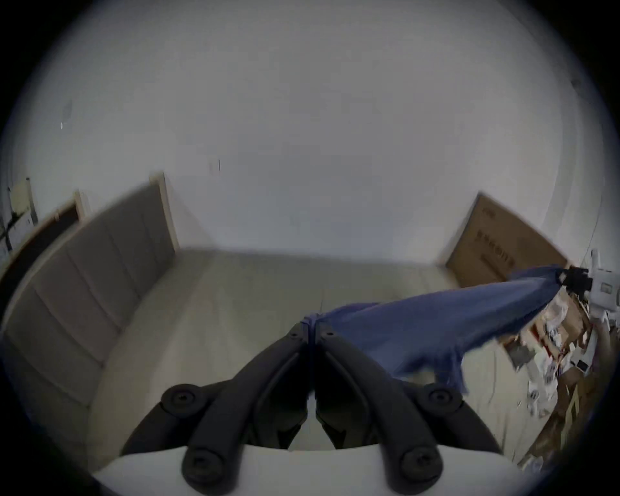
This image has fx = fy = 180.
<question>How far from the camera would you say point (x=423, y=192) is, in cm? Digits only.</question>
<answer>71.9</answer>
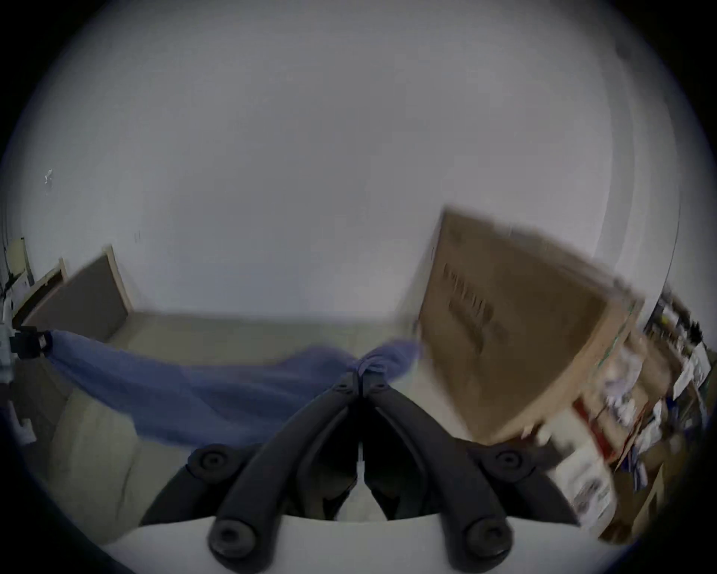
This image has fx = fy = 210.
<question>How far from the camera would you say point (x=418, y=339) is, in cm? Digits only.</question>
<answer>74.9</answer>
